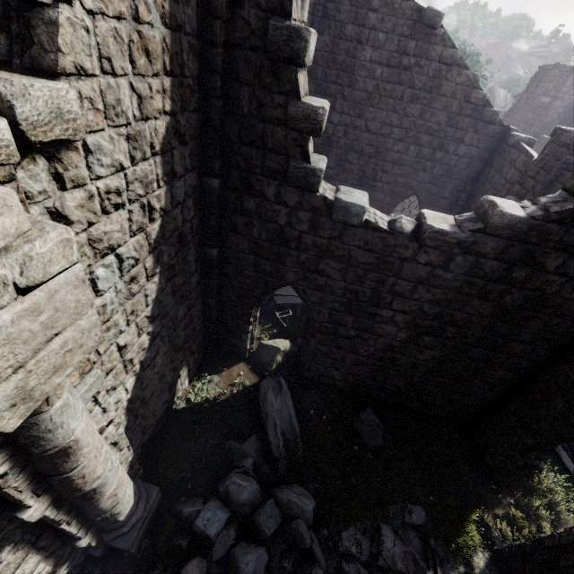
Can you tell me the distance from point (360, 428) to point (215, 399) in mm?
4367

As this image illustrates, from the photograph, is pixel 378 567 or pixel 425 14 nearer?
pixel 378 567

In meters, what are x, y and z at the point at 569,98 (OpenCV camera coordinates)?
(22.47, -15.04, 22.86)

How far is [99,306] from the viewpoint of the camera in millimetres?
3785

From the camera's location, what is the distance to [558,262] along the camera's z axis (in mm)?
5531

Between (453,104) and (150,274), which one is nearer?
(150,274)

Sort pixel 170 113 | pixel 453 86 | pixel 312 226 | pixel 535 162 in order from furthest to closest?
1. pixel 453 86
2. pixel 535 162
3. pixel 312 226
4. pixel 170 113

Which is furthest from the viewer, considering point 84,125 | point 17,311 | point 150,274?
point 150,274

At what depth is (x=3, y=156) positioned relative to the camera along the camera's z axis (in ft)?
6.39

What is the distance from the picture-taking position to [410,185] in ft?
45.3

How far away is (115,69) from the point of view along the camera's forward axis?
302 centimetres

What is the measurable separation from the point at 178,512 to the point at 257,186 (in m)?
7.07

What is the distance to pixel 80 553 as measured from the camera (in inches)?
201

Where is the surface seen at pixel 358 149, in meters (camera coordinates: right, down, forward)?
(3.32, -6.41, 13.37)

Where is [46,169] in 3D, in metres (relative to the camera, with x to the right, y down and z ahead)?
(-2.17, -1.06, 2.59)

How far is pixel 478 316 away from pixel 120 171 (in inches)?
293

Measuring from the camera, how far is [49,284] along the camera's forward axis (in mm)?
2014

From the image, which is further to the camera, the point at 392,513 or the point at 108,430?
the point at 392,513

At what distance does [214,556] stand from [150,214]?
6.52 m

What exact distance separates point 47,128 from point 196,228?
3.73 meters

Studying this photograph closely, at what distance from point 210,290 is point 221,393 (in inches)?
131

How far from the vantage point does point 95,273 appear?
3.56 m

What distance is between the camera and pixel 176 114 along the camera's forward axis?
4.29 metres
